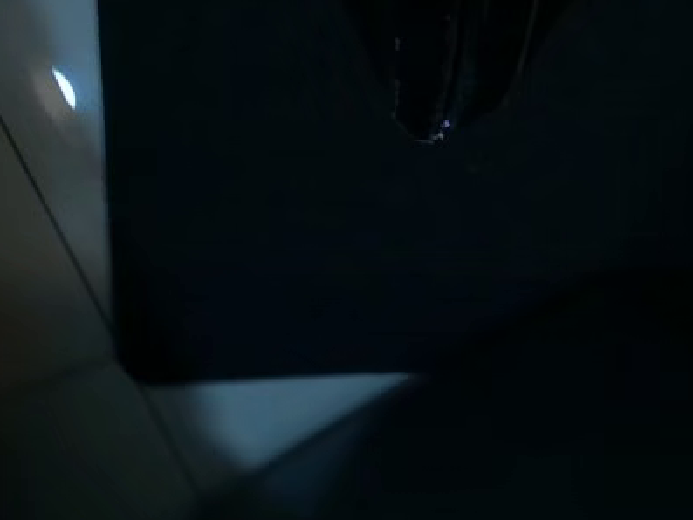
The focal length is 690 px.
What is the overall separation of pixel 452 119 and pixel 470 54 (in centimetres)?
1.2

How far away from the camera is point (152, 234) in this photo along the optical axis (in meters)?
0.649

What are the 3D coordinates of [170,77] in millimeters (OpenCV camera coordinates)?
(-156, -163, 610)

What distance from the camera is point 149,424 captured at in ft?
2.350

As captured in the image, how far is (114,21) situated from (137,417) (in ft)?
1.260

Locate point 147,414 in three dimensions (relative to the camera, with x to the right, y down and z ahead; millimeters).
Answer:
(-199, 155, 711)

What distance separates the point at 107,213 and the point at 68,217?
33 millimetres

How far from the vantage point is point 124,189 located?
2.074 ft

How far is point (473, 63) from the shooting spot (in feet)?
0.263

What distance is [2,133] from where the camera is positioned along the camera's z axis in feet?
1.971

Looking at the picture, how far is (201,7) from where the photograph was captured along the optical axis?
59.7cm

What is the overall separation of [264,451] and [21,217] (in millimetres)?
337

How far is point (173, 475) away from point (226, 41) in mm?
449

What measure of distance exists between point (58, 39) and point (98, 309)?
248 millimetres

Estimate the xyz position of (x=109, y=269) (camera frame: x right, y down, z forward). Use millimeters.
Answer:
(-220, 8, 652)

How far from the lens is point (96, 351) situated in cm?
67.8

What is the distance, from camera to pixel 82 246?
64.2 centimetres

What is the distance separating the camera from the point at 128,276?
0.657m
